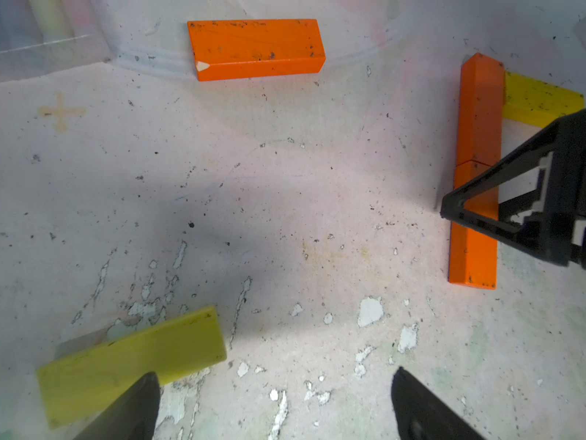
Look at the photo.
Question: Estimate the camera's range to the yellow block located at (128, 362).
1. 11.7cm 2. 44.3cm 3. 22.8cm
Answer: 1

Question: Estimate the camera's range to the point at (295, 361).
1. 15.4cm 2. 24.3cm
Answer: 1

Question: Estimate the camera's range to the point at (274, 15).
1. 64.6cm 2. 119.3cm 3. 18.9cm 4. 35.0cm
Answer: 3

Question: Estimate the camera's range to the point at (299, 128).
1. 29.0cm 2. 46.6cm 3. 18.0cm
Answer: 3

Question: Estimate the camera's range to the point at (14, 134).
1. 12.9cm 2. 8.9cm
Answer: 1

